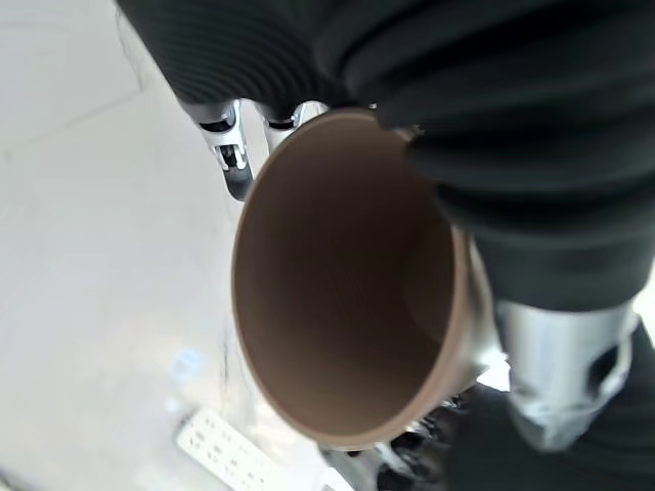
depth to the spot at x=455, y=258 = 2.7 in
est. distance the spot at x=630, y=269 to the spot at x=275, y=321 = 4.0 in
est. distance the spot at x=455, y=258 to the spot at x=69, y=472 = 25.3 in
camera range to the spot at x=630, y=269 = 2.4 in
the spot at x=69, y=472 z distance from camera = 18.1 in
